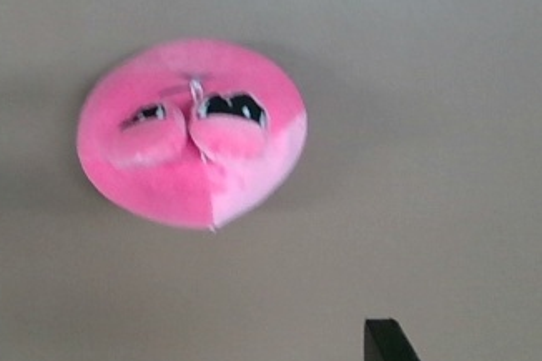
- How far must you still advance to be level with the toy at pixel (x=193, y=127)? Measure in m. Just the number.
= 0.275
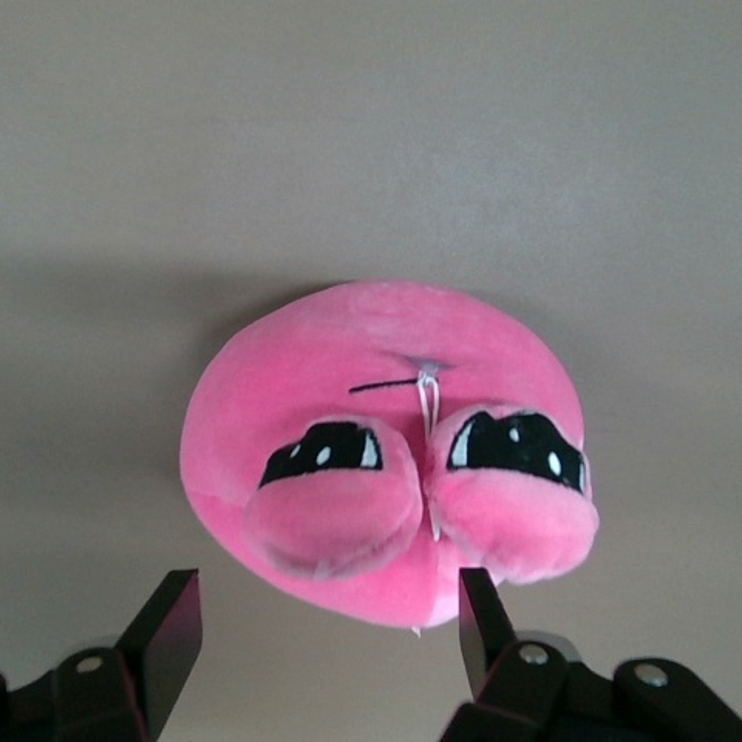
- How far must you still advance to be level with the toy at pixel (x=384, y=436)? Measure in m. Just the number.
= 0.044
